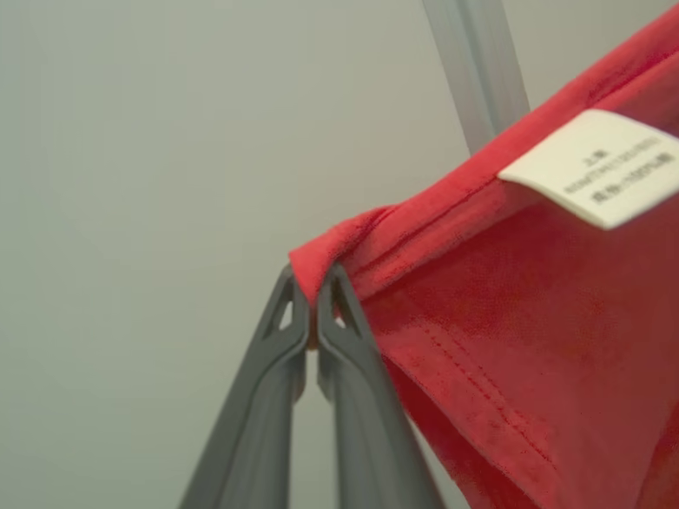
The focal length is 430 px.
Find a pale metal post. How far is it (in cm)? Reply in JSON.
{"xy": [467, 49], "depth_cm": 41.3}
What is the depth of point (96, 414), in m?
0.445
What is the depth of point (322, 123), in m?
0.415
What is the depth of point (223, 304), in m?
0.437
